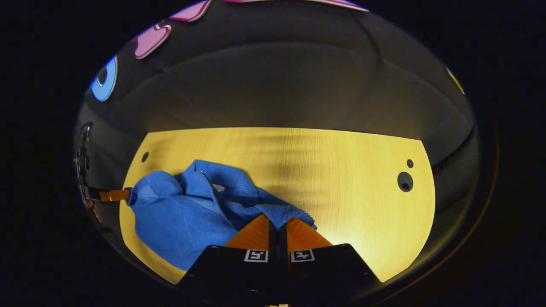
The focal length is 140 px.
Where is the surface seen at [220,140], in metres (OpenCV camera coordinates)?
(-0.140, -0.050, 0.336)

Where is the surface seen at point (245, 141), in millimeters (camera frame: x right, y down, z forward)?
(-69, -42, 320)

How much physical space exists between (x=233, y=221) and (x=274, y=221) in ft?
0.22

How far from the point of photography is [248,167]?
11.04 inches

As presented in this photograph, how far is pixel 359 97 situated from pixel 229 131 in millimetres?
315

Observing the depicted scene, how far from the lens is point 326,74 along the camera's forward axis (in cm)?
15.1

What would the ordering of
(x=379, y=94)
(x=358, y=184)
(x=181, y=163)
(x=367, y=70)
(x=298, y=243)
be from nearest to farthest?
1. (x=298, y=243)
2. (x=367, y=70)
3. (x=379, y=94)
4. (x=358, y=184)
5. (x=181, y=163)

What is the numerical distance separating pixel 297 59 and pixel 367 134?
264 mm

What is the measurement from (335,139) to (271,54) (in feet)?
0.78

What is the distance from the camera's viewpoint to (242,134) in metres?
0.33

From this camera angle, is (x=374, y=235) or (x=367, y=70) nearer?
(x=367, y=70)

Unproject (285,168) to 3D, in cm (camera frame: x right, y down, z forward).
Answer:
(2.3, 2.5, 26.8)

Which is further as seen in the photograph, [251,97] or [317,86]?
[251,97]

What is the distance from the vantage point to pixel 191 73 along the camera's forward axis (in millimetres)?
157

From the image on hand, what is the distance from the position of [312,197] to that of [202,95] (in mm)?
307

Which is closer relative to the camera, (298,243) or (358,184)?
(298,243)

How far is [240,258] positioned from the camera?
0.174 feet

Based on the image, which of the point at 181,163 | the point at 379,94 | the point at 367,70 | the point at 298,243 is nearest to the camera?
the point at 298,243

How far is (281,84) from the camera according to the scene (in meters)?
0.19

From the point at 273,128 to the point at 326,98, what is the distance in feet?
0.52

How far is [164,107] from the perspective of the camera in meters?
0.25

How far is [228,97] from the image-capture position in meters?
0.23

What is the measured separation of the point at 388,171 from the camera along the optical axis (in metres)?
0.22
